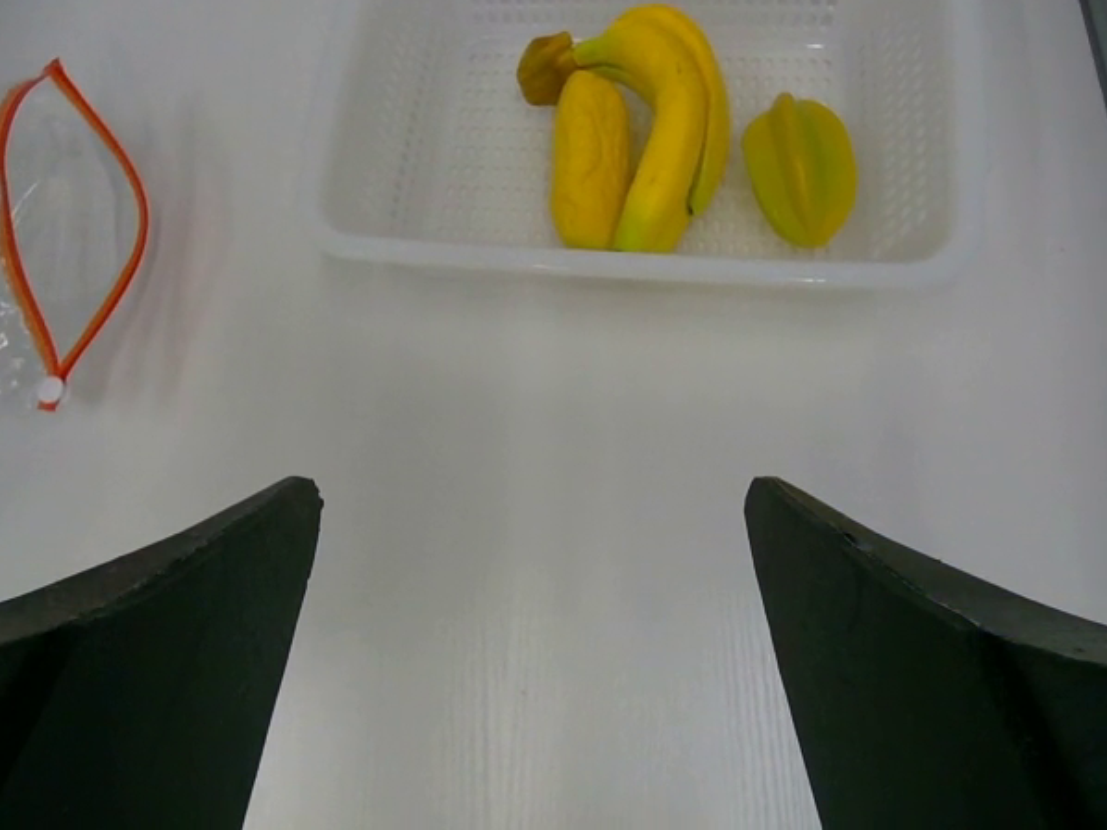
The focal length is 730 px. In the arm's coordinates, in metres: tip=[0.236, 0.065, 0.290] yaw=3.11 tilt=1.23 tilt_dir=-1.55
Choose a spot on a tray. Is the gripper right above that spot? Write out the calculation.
Tray: pixel (641, 267)
Spot straight below the gripper: (598, 595)
Gap right in the picture ≈ 0.028 m
Gap up in the picture ≈ 0.143 m
Picture right, in the arm's axes = (cos(yaw), sin(yaw)) = (cos(3.11), sin(3.11)) = (-1.000, 0.032)
Picture up, in the arm's axes = (-sin(yaw), cos(yaw)) = (-0.032, -1.000)
Move = gap right × picture right + gap up × picture up = 0.028 × (-1.000, 0.032) + 0.143 × (-0.032, -1.000) = (-0.033, -0.142) m
Target = tip + move = (0.236, 0.065) + (-0.033, -0.142) = (0.203, -0.077) m
Distance to move = √((-0.033)² + (-0.142)²) = 0.146 m
Lined up (within 0.02 m)? 0.146 ≥ 0.02, so no
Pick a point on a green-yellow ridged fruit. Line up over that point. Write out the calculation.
Green-yellow ridged fruit: pixel (800, 167)
Spot straight below the gripper: (598, 595)
Gap right in the picture ≈ 0.122 m
Gap up in the picture ≈ 0.227 m
Picture right, in the arm's axes = (cos(yaw), sin(yaw)) = (cos(3.11), sin(3.11)) = (-1.000, 0.032)
Picture up, in the arm's axes = (-sin(yaw), cos(yaw)) = (-0.032, -1.000)
Move = gap right × picture right + gap up × picture up = 0.122 × (-1.000, 0.032) + 0.227 × (-0.032, -1.000) = (-0.129, -0.223) m
Target = tip + move = (0.236, 0.065) + (-0.129, -0.223) = (0.107, -0.158) m
Distance to move = √((-0.129)² + (-0.223)²) = 0.258 m
Lined up before moving (within 0.02 m)? 0.258 ≥ 0.02, so no
